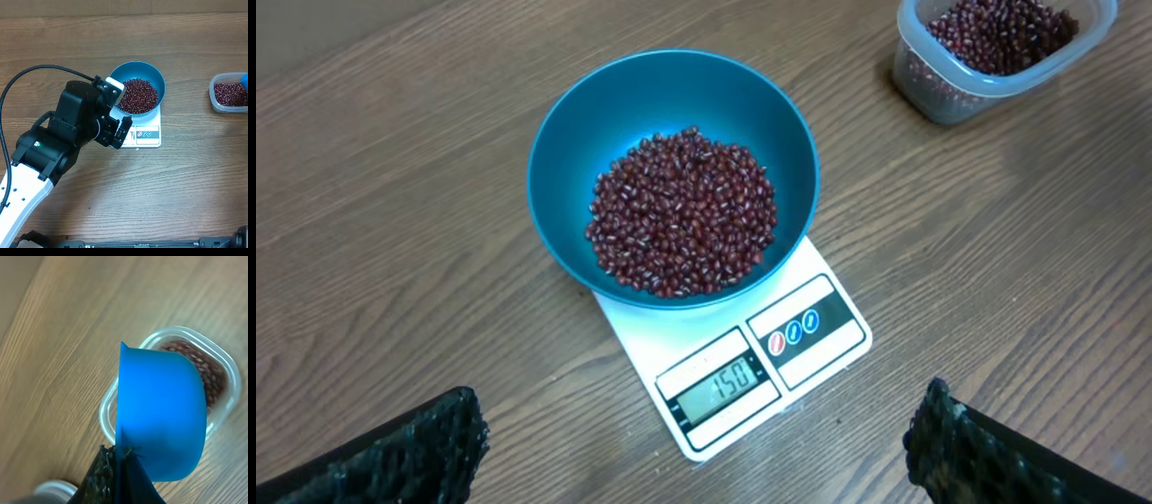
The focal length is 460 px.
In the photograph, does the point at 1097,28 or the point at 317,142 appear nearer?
the point at 1097,28

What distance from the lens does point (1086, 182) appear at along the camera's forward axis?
37.9 centimetres

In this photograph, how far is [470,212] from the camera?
366 millimetres

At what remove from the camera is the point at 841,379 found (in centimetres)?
32.4

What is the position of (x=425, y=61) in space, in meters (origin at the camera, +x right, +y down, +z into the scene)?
(-0.260, -0.179, 0.419)

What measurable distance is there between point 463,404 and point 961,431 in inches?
3.73

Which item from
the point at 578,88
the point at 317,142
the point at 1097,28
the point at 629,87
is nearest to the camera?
the point at 578,88

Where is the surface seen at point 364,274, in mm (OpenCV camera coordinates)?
(-263, 17, 347)

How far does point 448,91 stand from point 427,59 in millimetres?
46

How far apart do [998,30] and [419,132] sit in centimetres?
50.7

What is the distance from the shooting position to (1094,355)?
33.0 centimetres

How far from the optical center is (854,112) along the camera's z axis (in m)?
0.40

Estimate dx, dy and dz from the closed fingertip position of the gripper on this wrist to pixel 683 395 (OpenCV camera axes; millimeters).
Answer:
(-14, 61, 207)

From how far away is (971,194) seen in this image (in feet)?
1.23

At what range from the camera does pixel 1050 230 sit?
364 mm

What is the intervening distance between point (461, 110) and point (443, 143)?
3.4 cm

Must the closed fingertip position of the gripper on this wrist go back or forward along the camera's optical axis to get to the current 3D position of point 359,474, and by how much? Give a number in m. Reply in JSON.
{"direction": "back", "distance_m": 0.031}

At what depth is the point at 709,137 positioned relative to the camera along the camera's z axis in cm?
33.5

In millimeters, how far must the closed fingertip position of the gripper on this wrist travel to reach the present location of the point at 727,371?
218

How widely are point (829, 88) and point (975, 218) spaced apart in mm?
166

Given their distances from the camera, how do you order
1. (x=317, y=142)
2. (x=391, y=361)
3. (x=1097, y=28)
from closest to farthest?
(x=391, y=361) < (x=1097, y=28) < (x=317, y=142)

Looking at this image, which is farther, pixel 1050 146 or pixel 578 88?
pixel 1050 146

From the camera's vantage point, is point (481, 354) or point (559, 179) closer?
point (559, 179)

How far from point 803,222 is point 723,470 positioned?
17.4 centimetres

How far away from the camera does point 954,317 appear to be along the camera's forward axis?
1.114ft

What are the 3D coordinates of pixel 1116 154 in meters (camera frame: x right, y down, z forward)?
(0.354, -0.085, 0.389)

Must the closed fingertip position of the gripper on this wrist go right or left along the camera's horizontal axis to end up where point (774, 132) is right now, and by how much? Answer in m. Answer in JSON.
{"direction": "right", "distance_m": 0.046}
